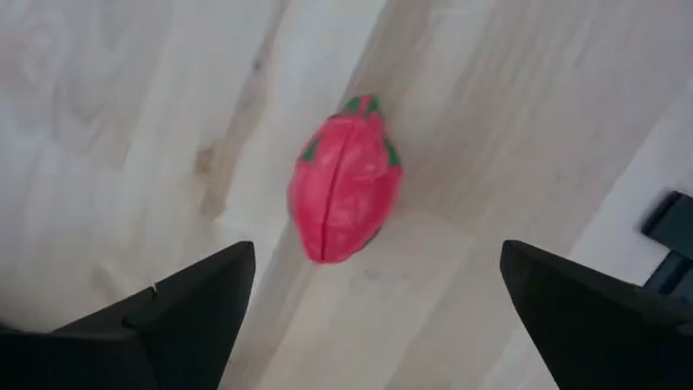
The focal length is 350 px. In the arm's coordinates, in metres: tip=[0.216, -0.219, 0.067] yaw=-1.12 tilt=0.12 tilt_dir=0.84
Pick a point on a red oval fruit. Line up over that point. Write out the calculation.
Red oval fruit: pixel (343, 187)
Spot straight below the gripper: (378, 223)
Error right in the image ~ -0.013 m
Error up in the image ~ 0.016 m
Image right, in the arm's axes = (cos(yaw), sin(yaw)) = (cos(-1.12), sin(-1.12)) = (0.436, -0.900)
Image up, in the arm's axes = (-sin(yaw), cos(yaw)) = (0.900, 0.436)
Move = error right * image right + error up * image up = -0.013 * (0.436, -0.900) + 0.016 * (0.900, 0.436) = (0.009, 0.019) m
Goal = tip + move = (0.216, -0.219) + (0.009, 0.019) = (0.225, -0.200) m
Distance to move = sqrt(0.009**2 + 0.019**2) = 0.021 m
Already lined up (within 0.02 m)? 0.021 >= 0.02, so no
